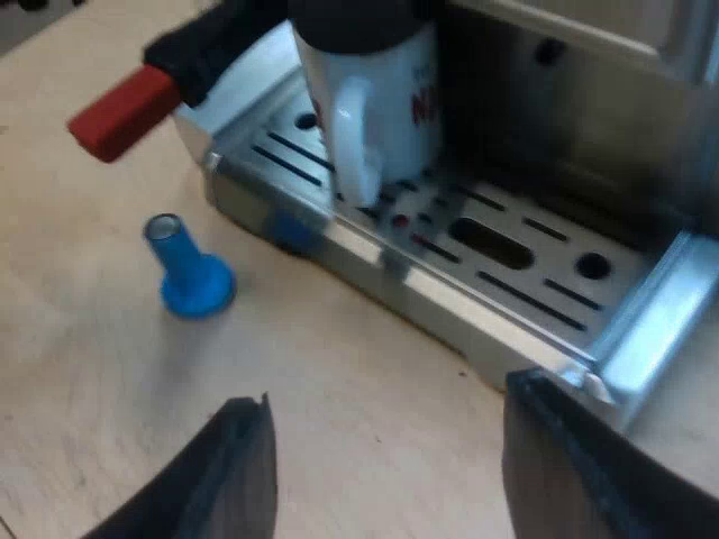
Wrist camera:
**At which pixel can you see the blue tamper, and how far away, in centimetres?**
(190, 274), 44 centimeters

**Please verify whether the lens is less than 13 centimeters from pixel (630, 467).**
Yep.

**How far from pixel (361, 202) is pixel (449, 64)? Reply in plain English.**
About 11 centimeters.

